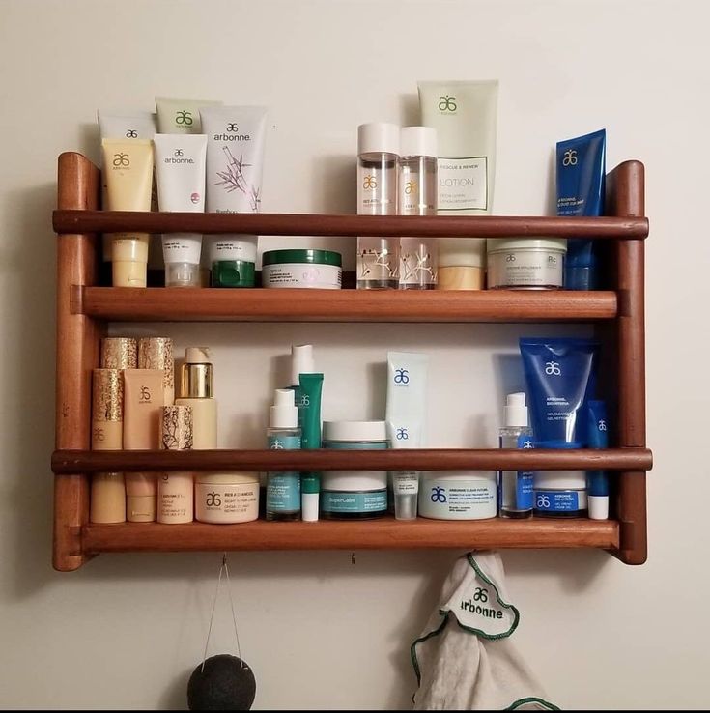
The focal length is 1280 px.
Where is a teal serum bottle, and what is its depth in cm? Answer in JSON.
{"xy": [283, 442], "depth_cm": 119.0}
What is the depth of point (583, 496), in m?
1.206
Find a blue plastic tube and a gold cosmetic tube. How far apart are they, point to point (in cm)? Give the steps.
Blue plastic tube: at (581, 202), depth ≈ 122.8 cm
Gold cosmetic tube: at (128, 197), depth ≈ 118.9 cm
Gap in the image plane ≈ 42.5 cm
Depth gap = 122.8 - 118.9 = 3.9 cm
Straight-line distance = sqrt(gap in the image plane^2 + depth gap^2) = sqrt(42.5^2 + 3.9^2) = 42.7 cm
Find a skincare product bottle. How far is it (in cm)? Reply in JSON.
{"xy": [377, 202], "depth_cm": 121.2}
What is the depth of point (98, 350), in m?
1.226
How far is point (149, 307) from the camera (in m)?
1.168
